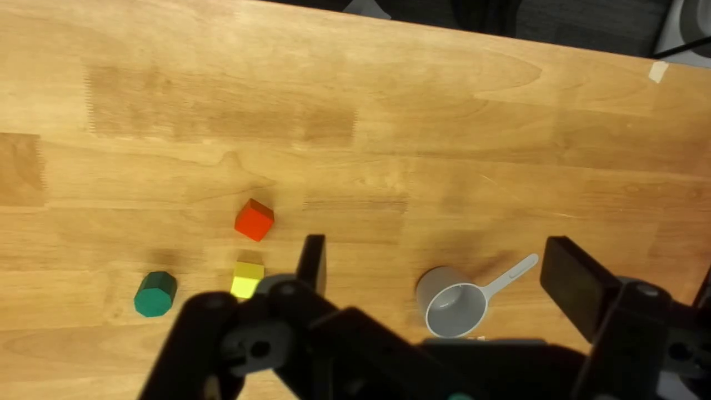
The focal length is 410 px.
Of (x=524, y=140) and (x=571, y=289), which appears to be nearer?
(x=571, y=289)

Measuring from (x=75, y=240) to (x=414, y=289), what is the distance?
0.416 meters

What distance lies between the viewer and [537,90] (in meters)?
0.504

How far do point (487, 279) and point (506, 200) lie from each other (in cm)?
12.3

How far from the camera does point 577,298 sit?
0.136 metres

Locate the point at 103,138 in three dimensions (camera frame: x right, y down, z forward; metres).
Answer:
(-0.258, -0.065, 0.414)

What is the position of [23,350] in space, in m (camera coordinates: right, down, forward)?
(-0.390, 0.174, 0.477)

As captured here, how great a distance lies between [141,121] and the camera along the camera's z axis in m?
0.417

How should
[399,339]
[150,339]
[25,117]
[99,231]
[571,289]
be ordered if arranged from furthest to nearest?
[150,339] → [99,231] → [25,117] → [571,289] → [399,339]

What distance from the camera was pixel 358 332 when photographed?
3.53 inches

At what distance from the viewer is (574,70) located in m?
0.505

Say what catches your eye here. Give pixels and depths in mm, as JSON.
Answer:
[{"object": "table", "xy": [356, 183], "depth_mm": 495}]

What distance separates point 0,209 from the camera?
417mm

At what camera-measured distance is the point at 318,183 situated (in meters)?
0.484

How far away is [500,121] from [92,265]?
0.509 m

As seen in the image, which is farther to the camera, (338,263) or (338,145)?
(338,263)

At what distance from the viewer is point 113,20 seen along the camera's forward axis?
380mm

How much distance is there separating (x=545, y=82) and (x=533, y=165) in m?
0.106
